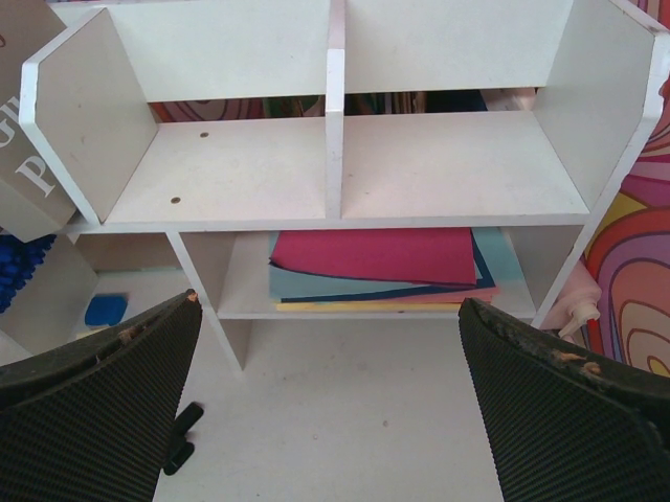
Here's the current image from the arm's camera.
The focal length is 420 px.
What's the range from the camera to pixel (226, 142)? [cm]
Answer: 38.6 cm
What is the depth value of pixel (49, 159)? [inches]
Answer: 10.8 in
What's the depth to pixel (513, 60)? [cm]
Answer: 34.5 cm
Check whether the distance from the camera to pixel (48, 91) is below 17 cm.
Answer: no
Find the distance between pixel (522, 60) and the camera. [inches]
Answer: 13.5 in
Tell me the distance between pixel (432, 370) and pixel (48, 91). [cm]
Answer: 44.6 cm
